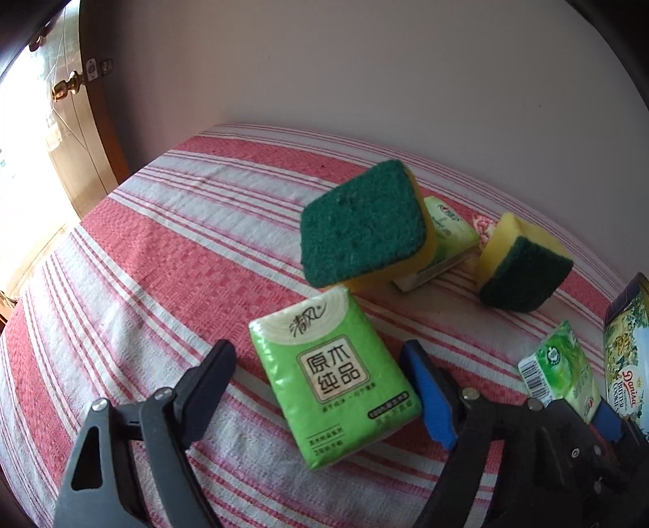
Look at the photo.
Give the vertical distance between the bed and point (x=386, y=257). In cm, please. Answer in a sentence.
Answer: Its height is 4.5 cm.
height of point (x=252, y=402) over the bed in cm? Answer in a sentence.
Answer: It's 0.0 cm up.
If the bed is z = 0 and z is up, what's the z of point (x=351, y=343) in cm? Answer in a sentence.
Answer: It's 2.7 cm up.
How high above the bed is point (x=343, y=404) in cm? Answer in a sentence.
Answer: Its height is 2.6 cm.
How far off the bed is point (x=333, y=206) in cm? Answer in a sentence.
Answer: Its height is 4.4 cm.
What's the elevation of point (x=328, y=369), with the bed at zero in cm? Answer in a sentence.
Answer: It's 2.6 cm up.
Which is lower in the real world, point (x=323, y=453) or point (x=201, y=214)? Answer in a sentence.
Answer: Point (x=201, y=214) is lower.
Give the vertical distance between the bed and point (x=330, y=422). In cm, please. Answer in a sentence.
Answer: Its height is 2.5 cm.
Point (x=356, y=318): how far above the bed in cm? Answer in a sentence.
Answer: Its height is 2.7 cm.
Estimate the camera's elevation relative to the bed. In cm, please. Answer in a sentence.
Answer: It's 11.9 cm up.
